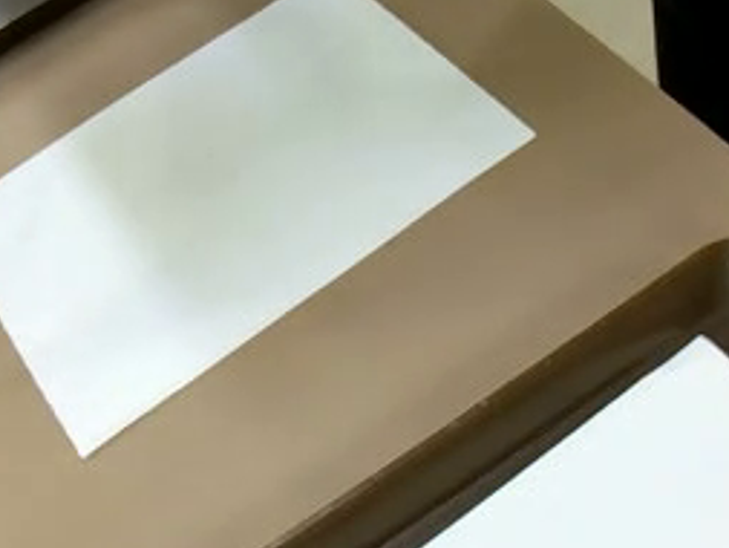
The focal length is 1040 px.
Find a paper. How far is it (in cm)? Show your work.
Position in the image: (246, 174)
Endpoints: (13, 337), (427, 44)
Size in pixels = √((427 − 13)² + (337 − 44)²) = 507 px
Physical size ≈ 29.7 cm
Depth = focal length × physical size / size in pixels = 1040 × 29.7 / 507 = 60.9 cm
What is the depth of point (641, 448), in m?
0.447
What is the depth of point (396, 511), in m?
0.444
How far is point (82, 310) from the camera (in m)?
0.555
